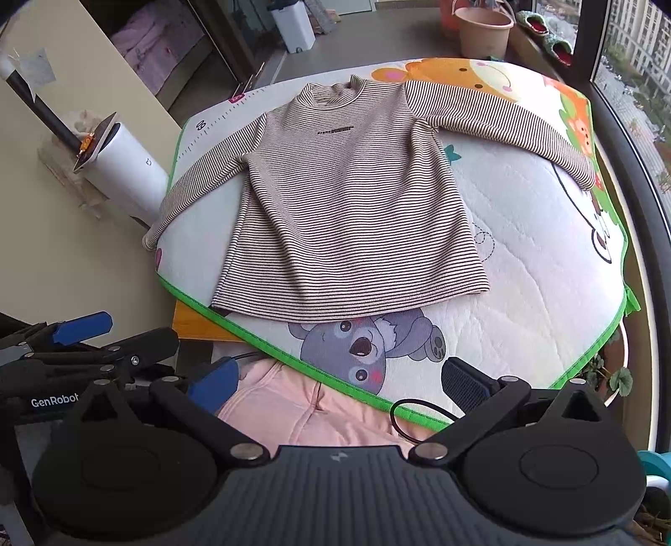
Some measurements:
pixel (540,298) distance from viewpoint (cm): 30.5
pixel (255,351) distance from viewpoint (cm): 40.1
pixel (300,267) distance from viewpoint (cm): 37.0
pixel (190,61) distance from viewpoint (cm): 161.5
